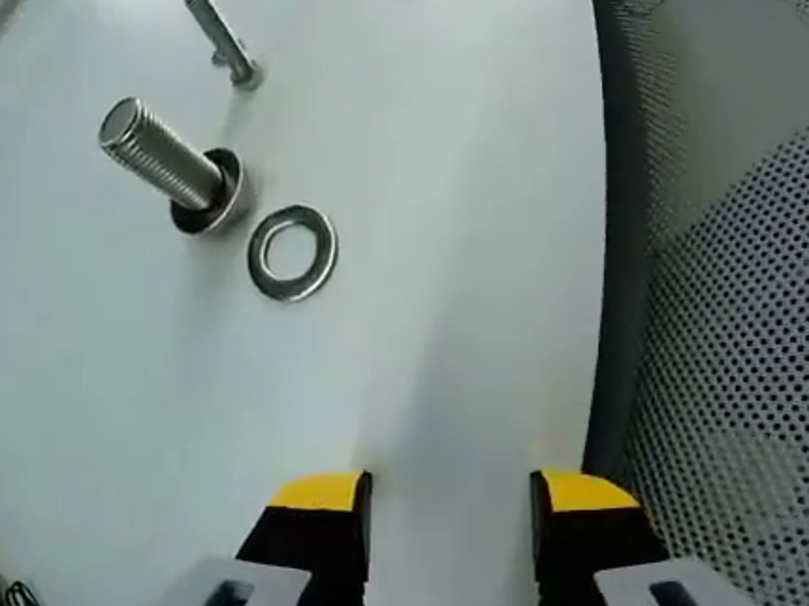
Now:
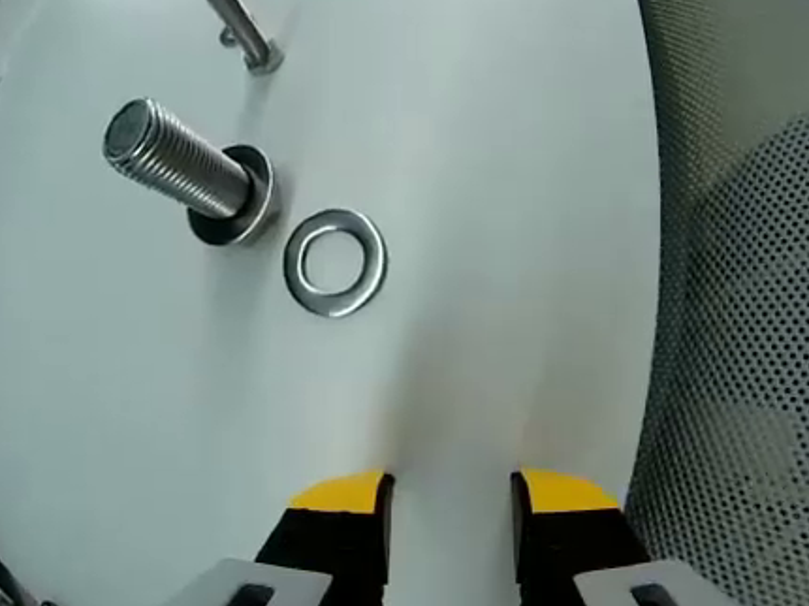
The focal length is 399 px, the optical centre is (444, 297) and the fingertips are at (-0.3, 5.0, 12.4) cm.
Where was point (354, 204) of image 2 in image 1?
[314, 202]
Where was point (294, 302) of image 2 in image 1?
[255, 287]
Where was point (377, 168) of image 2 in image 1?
[340, 172]
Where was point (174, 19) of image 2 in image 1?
[172, 39]
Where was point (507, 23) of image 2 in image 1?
[466, 42]
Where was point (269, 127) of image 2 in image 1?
[247, 135]
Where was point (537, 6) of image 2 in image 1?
[496, 26]
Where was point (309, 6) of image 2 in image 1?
[293, 29]
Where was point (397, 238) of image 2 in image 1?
[350, 232]
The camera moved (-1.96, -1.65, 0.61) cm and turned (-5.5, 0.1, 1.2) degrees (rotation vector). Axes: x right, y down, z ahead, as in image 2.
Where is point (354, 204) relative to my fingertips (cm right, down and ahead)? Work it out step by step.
In image 1: (314, 202)
Lens distortion: too large to triangulate
Depth by eye ~ 13.2 cm
Right of the camera ~ -3.1 cm
Down from the camera ~ -3.2 cm
From the fingertips = (right, down, depth) - fingertips = (-3.1, -3.2, 13.2) - (-0.3, 5.0, 12.4) = (-2.8, -8.2, 0.8) cm
Would the fingertips close on that exact spot? no
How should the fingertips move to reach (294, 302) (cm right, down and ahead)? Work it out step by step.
In image 1: (255, 287)
Lens distortion: small
With the camera's turn undone = (255, 287) rotated by (5.5, -0.1, -1.2) degrees = (252, 252)
Shift in y = 252 - 302 = -50 px
Pixels from centre = 252 - 297 = -45 px
Depth = (focal length * move down - pixels from centre * move ahead) / shift = (399 * (-1.65) - (-45) * 0.61) / (-50) = (-658.35 - (-27.45)) / (-50) = -630.9 / (-50) = 12.6 cm
Right of the camera ~ -5.0 cm
Down from the camera ~ 0.2 cm
From the fingertips = (right, down, depth) - fingertips = (-5.0, 0.2, 12.6) - (-0.3, 5.0, 12.4) = (-4.7, -4.8, 0.2) cm
Would the fingertips close on that exact spot? no
